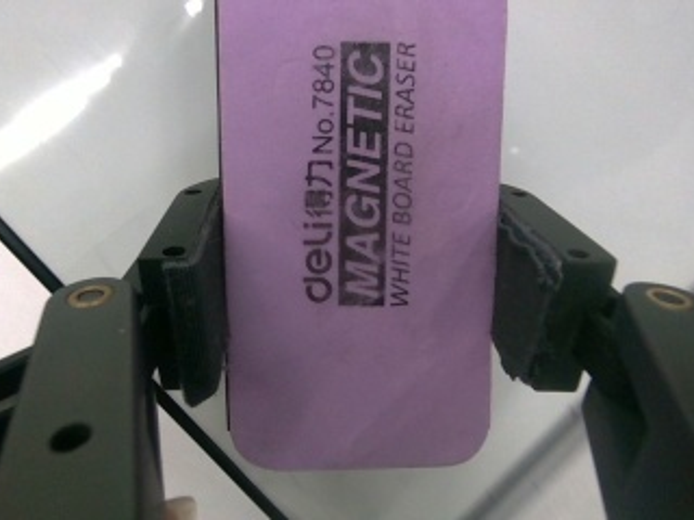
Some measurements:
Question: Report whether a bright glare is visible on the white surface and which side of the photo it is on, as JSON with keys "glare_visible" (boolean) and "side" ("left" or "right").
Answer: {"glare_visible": true, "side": "left"}

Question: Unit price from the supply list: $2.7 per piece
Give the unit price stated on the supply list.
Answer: $2.7 per piece

Question: Compute the norm of the vector from the purple magnetic whiteboard eraser at x=361, y=217 to point x=239, y=159.
Answer: roughly 2.8 centimeters

Question: Between point x=489, y=284 and point x=285, y=297, what's the distance?
Answer: roughly 4.4 centimeters

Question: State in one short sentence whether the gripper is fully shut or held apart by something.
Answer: The gripper's jaws are held apart, closed around the sides of a purple object.

Question: Distance of point x=298, y=183 relative to point x=326, y=349?
Answer: roughly 3.6 centimeters

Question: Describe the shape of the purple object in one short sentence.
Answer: It is a flat rectangle with rounded corners at its lower end.

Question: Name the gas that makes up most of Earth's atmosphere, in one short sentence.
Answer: Nitrogen makes up most of Earth's atmosphere.

